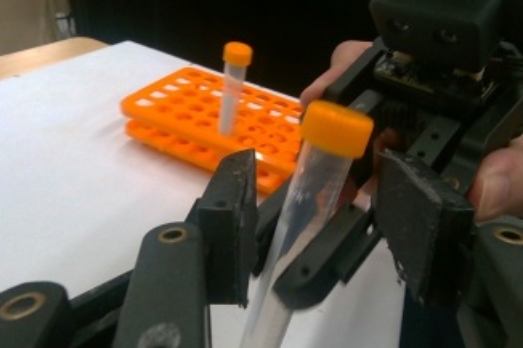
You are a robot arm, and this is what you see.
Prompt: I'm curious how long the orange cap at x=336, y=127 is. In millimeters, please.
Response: 20 mm.

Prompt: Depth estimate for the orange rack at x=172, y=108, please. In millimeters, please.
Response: 343 mm.

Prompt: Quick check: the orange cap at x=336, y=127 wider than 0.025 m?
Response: No.

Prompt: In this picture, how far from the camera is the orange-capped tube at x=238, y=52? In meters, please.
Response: 0.270 m.

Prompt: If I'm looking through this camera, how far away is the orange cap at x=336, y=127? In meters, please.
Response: 0.102 m.

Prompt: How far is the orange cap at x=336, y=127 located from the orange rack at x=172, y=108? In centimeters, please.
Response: 27.5 cm.

